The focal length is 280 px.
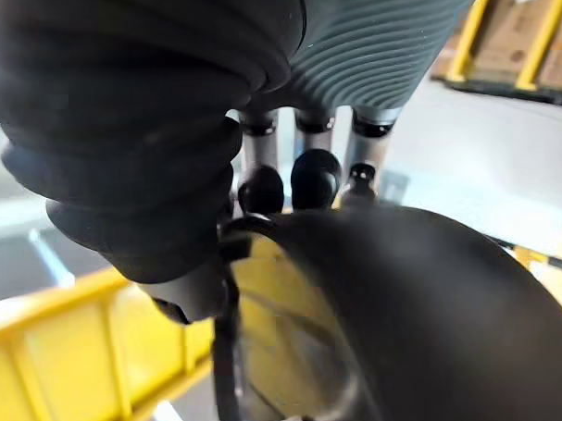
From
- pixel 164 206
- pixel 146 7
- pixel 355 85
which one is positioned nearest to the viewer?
pixel 146 7

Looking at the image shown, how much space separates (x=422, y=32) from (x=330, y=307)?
0.235ft

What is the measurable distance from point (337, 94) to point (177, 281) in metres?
0.08

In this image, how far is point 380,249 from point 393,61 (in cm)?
5.3

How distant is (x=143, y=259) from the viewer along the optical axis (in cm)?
6.7

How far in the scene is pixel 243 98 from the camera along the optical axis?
70 millimetres

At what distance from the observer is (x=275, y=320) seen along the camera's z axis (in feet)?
0.33

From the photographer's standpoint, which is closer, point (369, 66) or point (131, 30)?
point (131, 30)

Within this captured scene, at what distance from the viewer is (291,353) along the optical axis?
9.6 centimetres

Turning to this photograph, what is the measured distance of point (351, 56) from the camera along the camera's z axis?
7.9 centimetres

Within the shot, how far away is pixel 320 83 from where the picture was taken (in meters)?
0.09

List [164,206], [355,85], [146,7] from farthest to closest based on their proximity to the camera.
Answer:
[355,85], [164,206], [146,7]

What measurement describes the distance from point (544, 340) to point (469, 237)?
1.08 inches

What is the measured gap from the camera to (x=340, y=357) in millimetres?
63

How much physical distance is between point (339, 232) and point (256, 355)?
0.293 feet

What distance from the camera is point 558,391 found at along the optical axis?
0.06m

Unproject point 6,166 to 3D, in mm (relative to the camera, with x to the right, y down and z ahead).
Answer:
(-59, -10, 59)

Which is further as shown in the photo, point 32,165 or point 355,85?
point 355,85

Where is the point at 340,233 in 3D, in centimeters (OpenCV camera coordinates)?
(1.5, 0.6, 7.2)

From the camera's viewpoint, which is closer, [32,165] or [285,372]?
[32,165]

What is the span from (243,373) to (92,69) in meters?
0.16

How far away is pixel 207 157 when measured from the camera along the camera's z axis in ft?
0.20

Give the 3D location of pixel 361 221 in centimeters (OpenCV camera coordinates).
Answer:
(2.1, 0.3, 7.6)
